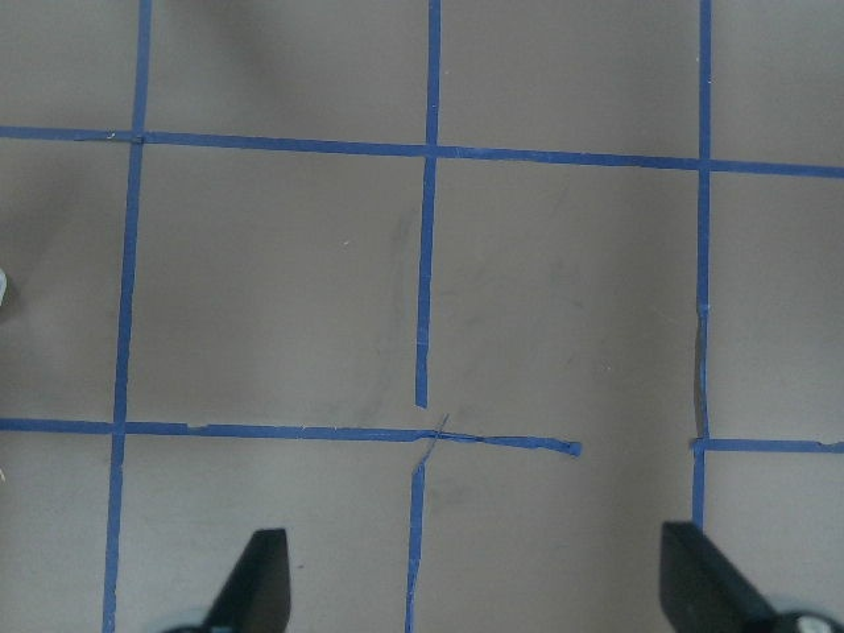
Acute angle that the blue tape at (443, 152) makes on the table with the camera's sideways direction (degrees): 2 deg
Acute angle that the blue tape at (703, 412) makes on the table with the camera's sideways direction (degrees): 89 deg
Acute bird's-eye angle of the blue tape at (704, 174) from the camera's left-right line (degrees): 89 deg
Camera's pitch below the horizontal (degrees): 87 deg
